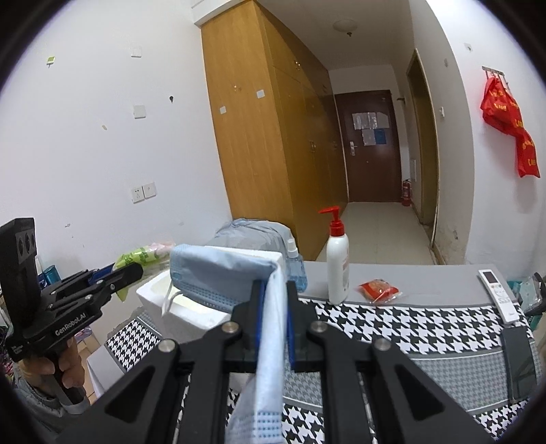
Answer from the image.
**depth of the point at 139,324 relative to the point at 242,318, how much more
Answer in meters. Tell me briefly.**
It's 0.33 metres deeper.

